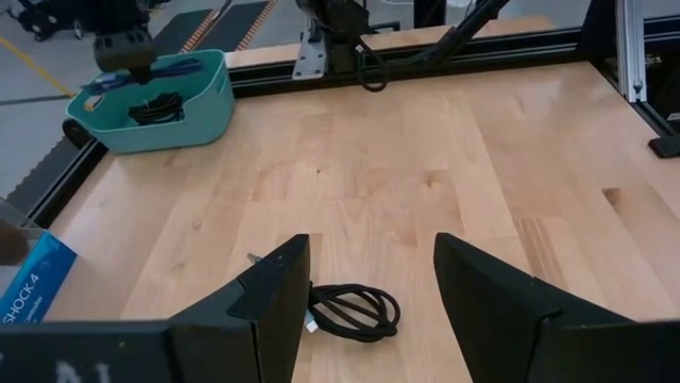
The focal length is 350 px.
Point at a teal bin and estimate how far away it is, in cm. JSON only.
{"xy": [131, 134], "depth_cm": 46.3}
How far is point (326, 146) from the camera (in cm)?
44.5
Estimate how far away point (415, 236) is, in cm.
33.3
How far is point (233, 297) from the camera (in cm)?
6.7
